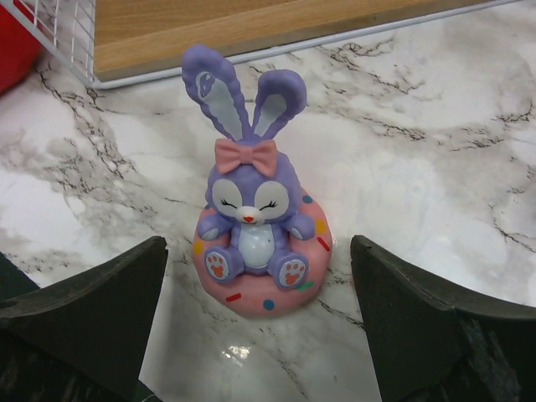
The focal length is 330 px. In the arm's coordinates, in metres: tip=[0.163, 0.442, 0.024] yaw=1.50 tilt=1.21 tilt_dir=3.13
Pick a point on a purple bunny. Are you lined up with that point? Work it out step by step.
Purple bunny: pixel (252, 227)
Where the gripper would land if it went straight down: (256, 246)
Gap right in the picture: about 0.004 m
Gap up in the picture: about 0.002 m
Picture right, in the arm's axes = (cos(yaw), sin(yaw)) = (cos(1.50), sin(1.50)) = (0.071, 0.997)
Picture up, in the arm's axes = (-sin(yaw), cos(yaw)) = (-0.997, 0.071)
Move = gap right * picture right + gap up * picture up = 0.004 * (0.071, 0.997) + 0.002 * (-0.997, 0.071) = (-0.002, 0.004) m
Target = tip + move = (0.163, 0.442) + (-0.002, 0.004) = (0.161, 0.446) m
Length of the move = sqrt((-0.002)^2 + 0.004^2) = 0.004 m
Lined up (within 0.02 m)? 0.004 < 0.02, so yes
